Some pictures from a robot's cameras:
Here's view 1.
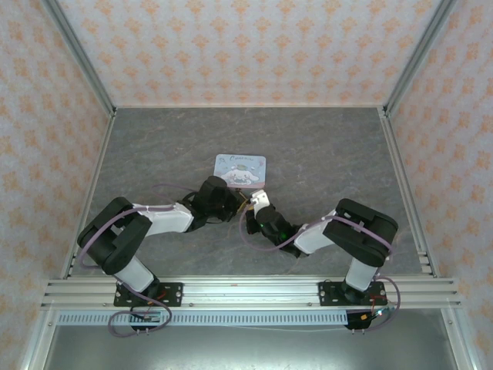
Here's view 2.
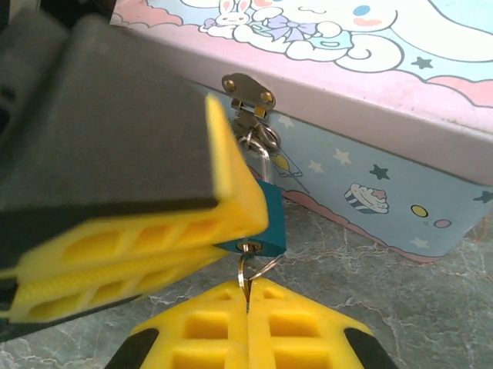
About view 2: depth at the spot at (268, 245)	9 centimetres
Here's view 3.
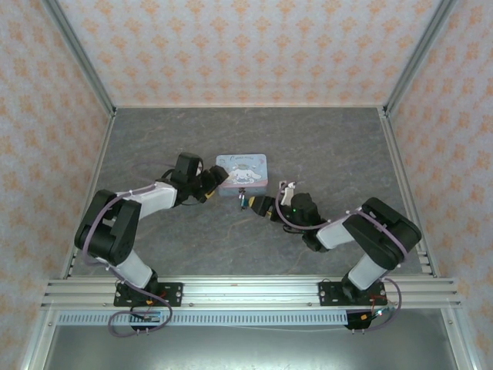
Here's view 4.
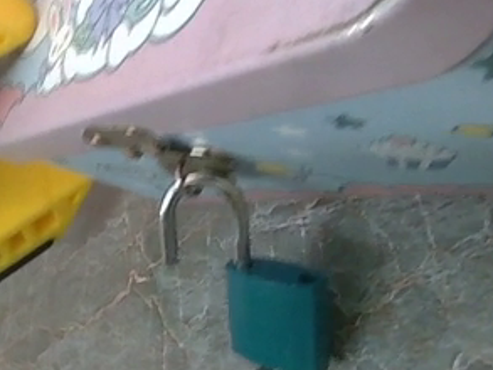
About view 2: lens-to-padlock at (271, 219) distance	10 centimetres
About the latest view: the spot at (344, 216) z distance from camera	17 centimetres
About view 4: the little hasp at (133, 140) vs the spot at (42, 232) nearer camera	the little hasp at (133, 140)
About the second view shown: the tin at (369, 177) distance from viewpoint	10 centimetres
